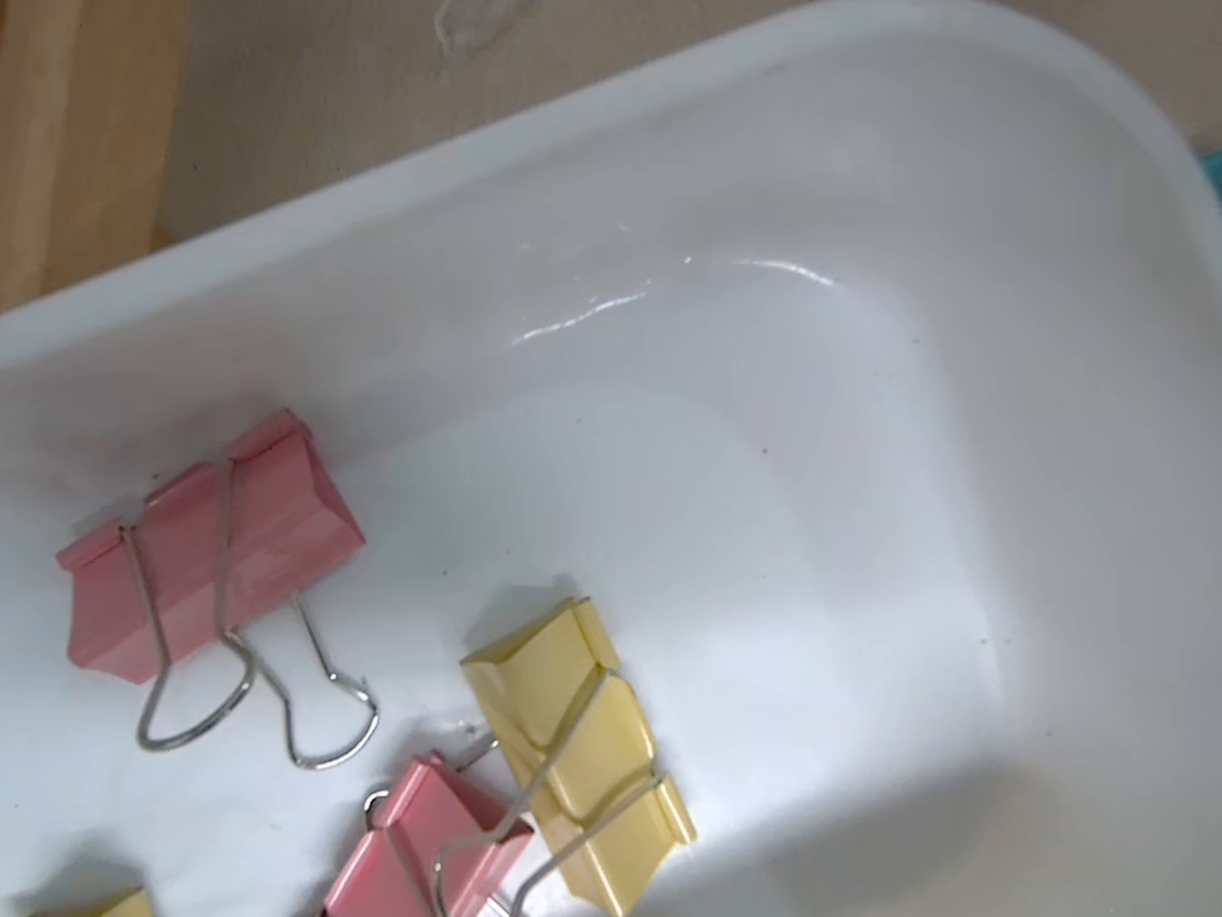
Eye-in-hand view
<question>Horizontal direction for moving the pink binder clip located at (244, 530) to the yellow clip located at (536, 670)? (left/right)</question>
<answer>right</answer>
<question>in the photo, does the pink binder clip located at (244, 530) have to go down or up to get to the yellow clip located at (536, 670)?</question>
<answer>down</answer>
